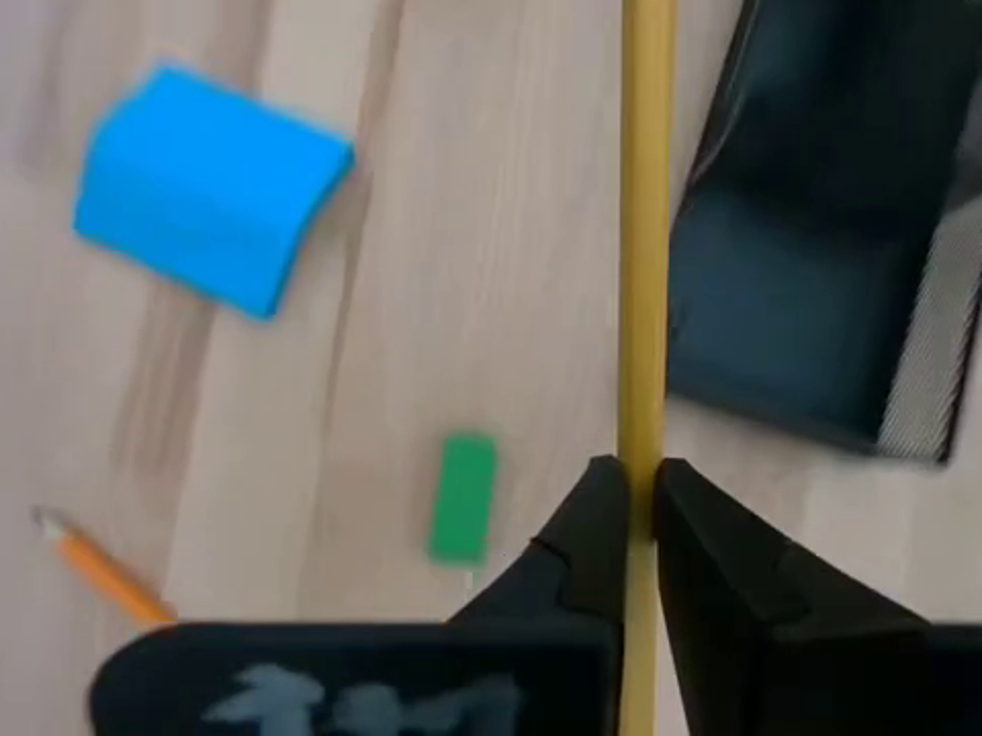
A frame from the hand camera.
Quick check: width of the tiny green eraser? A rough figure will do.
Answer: 0.02 metres.
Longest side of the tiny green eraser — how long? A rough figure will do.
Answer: 0.05 metres.
